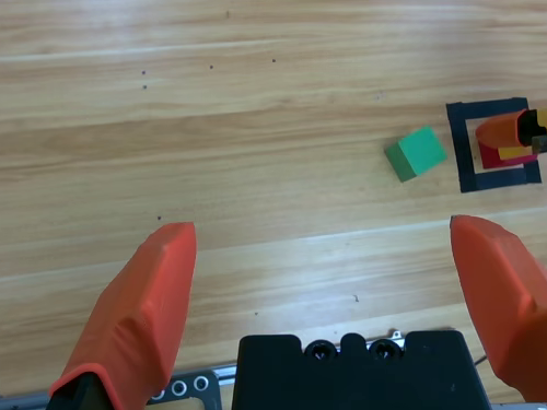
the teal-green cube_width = 4 centimeters
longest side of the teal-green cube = 5 centimeters
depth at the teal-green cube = 43 centimeters
